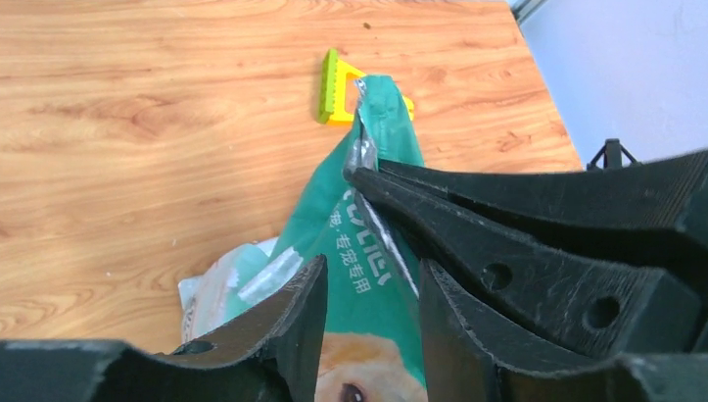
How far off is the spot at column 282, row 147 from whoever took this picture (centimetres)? 52.3 centimetres.
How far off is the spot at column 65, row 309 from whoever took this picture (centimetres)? 38.7 centimetres.
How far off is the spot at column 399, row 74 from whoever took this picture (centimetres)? 63.8 centimetres.
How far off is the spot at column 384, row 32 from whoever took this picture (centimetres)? 65.2 centimetres.
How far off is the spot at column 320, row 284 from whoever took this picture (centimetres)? 13.2 centimetres.
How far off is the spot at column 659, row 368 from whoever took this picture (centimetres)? 3.2 centimetres.
